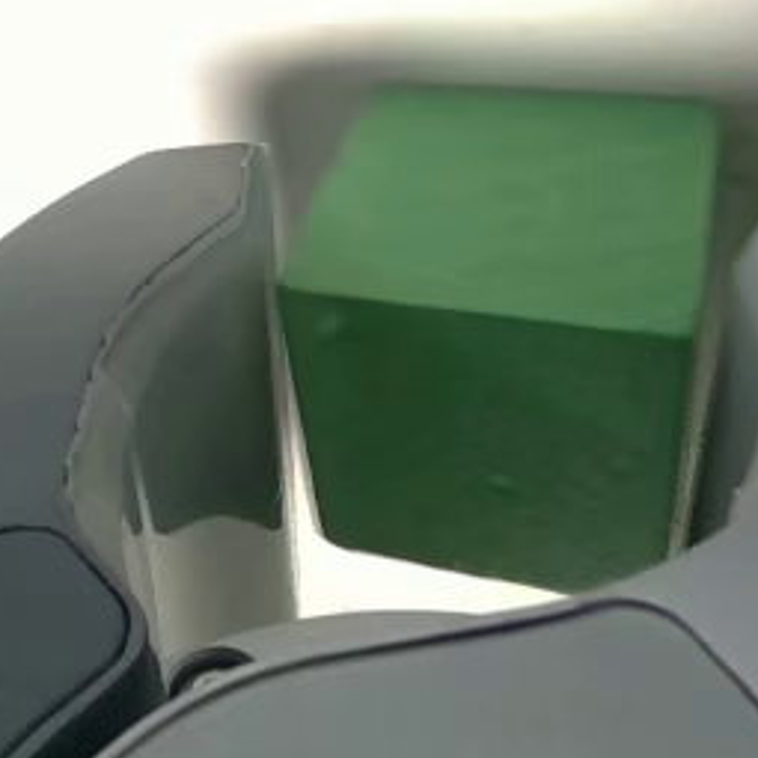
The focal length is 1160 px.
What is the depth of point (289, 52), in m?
0.14
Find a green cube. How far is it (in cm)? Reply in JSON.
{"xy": [491, 283], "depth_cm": 10.6}
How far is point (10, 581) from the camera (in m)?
0.07
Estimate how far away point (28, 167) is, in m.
0.17
